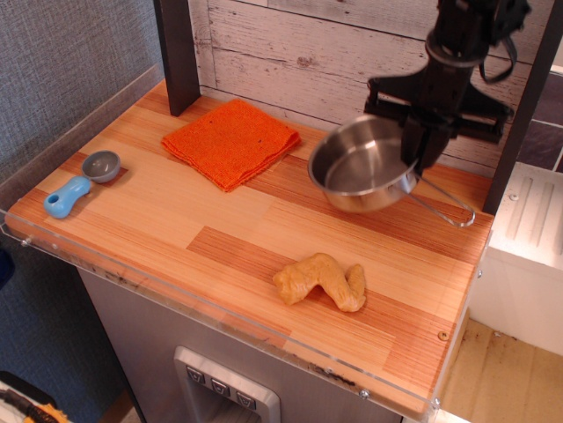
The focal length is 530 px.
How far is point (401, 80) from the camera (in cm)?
39.1
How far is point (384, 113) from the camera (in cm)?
40.6
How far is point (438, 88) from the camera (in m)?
0.36
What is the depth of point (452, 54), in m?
0.34
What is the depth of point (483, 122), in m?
0.39
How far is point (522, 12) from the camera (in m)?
0.32
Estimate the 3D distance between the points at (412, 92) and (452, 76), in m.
0.04
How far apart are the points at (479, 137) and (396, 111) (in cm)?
6.4
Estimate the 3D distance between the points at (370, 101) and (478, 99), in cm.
7.6
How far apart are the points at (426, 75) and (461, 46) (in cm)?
3.5
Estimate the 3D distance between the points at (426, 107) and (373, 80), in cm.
4.3
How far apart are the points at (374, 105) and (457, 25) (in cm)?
9.4
